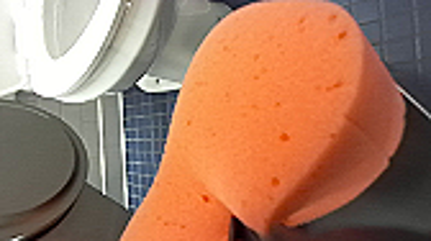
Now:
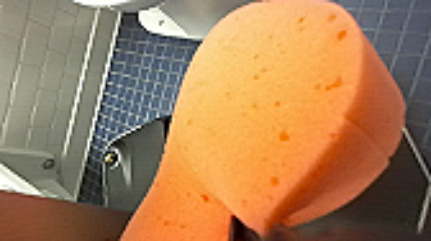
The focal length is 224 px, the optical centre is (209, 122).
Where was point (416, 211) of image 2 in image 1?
out of view
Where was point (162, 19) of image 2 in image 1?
[157, 78]
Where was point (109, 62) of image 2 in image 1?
[122, 131]
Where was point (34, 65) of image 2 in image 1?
hidden
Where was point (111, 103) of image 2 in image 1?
[135, 170]
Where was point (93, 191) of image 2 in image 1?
out of view
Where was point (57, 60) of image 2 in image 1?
hidden
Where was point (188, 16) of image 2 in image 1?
[177, 72]
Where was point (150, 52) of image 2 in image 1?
[155, 111]
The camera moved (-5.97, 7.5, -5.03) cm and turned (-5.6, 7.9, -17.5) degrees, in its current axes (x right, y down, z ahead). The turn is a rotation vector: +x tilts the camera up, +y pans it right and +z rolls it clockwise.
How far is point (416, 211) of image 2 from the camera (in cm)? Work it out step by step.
Match in image 1: out of view, so can't triangulate
Estimated depth ≈ 27.9 cm
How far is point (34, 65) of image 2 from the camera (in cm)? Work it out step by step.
Match in image 1: hidden, so can't triangulate
Estimated depth ≈ 80.8 cm
